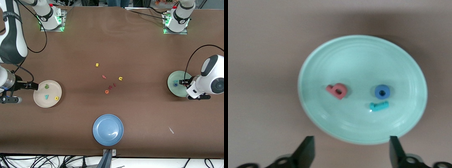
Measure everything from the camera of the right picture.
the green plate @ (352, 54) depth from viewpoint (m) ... 0.24
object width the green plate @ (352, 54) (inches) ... 8
